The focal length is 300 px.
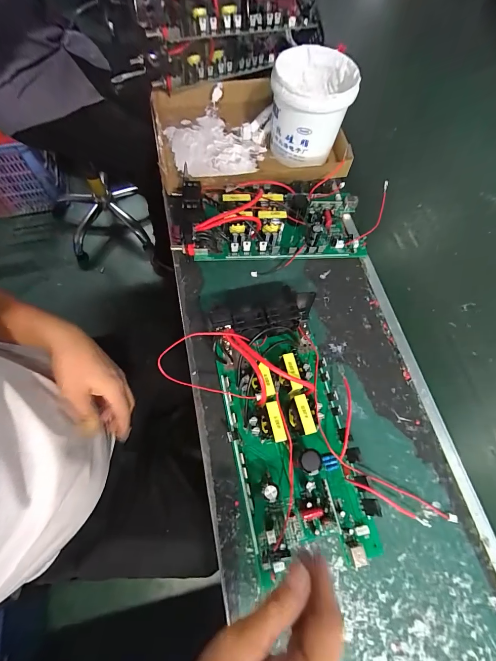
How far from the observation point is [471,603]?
0.291 metres

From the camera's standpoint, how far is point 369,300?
422 millimetres

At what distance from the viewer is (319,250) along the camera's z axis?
0.433 m

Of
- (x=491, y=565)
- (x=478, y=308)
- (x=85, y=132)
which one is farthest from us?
(x=85, y=132)

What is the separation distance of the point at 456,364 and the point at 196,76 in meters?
0.824

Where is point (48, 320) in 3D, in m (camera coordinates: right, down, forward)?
(-0.232, -0.012, 0.347)

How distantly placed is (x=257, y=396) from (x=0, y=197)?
4.860ft

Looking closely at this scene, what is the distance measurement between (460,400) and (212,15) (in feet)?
2.978

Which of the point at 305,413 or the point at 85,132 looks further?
the point at 85,132

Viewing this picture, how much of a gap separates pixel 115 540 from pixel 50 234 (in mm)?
1309

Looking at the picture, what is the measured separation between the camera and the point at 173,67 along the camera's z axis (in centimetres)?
50.2

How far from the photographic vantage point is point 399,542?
1.014 feet

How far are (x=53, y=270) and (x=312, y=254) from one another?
1.178m

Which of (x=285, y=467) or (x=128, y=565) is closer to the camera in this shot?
(x=285, y=467)

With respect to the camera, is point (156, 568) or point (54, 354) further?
point (156, 568)

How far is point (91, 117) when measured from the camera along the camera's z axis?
86.3 centimetres

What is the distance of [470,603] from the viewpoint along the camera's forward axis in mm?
291

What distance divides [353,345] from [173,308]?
913 mm

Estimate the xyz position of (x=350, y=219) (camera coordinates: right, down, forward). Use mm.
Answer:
(170, -183, 492)

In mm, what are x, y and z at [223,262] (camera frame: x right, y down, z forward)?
(-36, -99, 432)

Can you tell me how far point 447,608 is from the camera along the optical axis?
288 mm

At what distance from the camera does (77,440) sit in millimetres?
336

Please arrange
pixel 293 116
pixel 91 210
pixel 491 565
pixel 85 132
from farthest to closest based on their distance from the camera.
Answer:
pixel 91 210 → pixel 85 132 → pixel 293 116 → pixel 491 565
